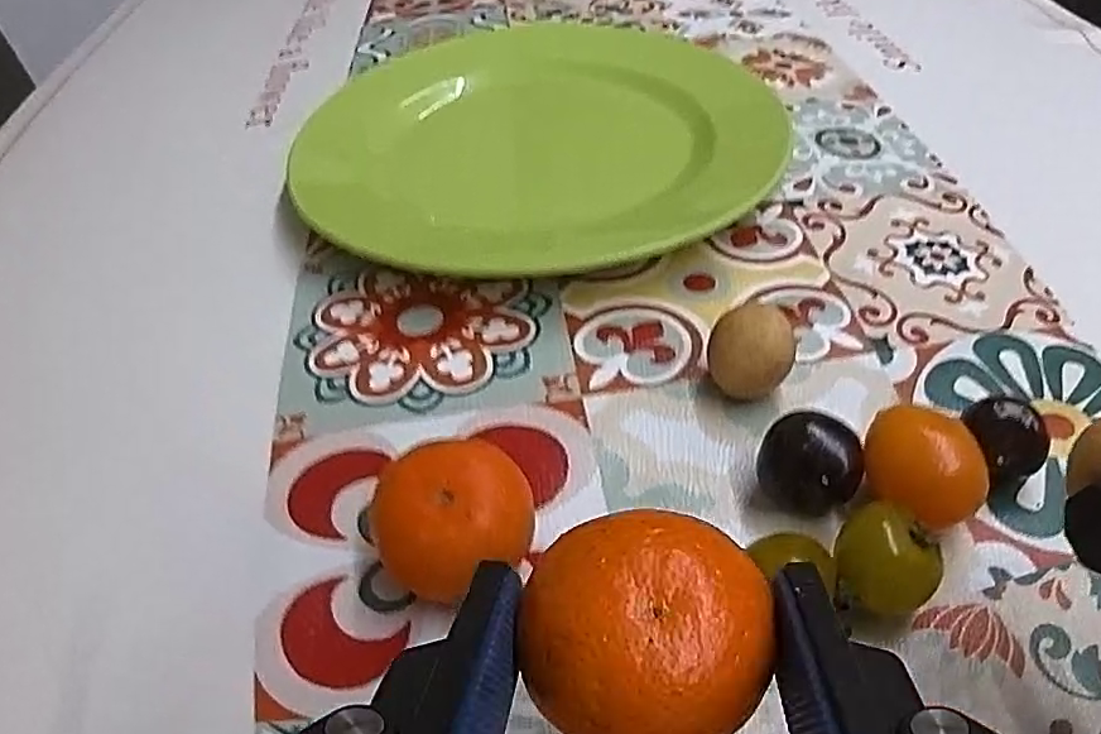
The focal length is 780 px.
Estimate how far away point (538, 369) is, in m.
0.248
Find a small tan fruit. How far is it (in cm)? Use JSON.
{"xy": [755, 339], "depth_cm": 22.7}
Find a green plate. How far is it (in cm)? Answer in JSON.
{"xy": [552, 144], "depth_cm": 33.6}
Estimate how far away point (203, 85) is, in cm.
41.8
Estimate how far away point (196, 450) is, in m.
0.221
